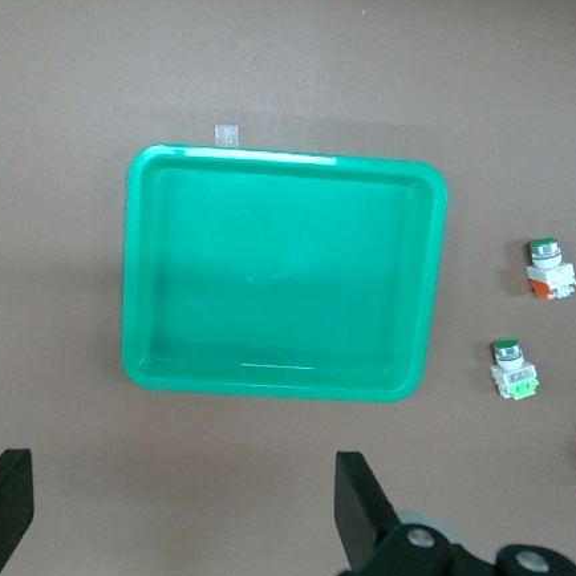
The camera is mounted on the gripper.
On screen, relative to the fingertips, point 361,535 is lower.
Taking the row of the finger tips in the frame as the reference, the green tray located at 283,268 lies above it.
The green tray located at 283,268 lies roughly 42.3 cm from the fingertips.
